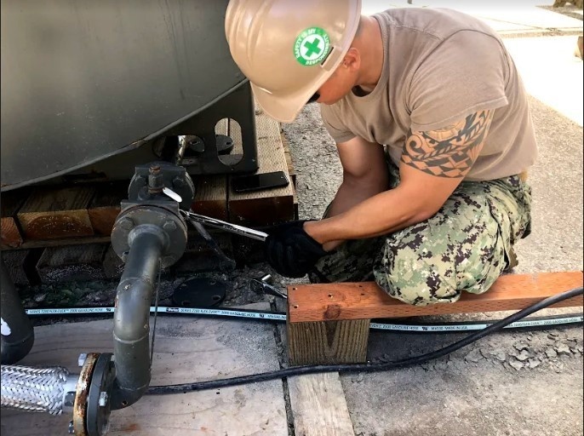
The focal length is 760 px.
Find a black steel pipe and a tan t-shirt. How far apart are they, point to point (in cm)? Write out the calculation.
Black steel pipe: at (135, 316), depth ~ 154.5 cm
Tan t-shirt: at (441, 90), depth ~ 162.9 cm
Gap across the image ~ 79.0 cm
Depth gap = 162.9 - 154.5 = 8.4 cm
Total distance = sqrt(gap across the image**2 + depth gap**2) = sqrt(79.0**2 + 8.4**2) = 79.4 cm
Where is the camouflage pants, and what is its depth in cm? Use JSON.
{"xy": [440, 245], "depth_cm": 178.1}
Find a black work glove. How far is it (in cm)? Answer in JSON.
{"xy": [292, 249], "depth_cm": 193.7}
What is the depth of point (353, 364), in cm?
192.0
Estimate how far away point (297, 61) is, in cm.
160.1
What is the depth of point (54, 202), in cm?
202.6
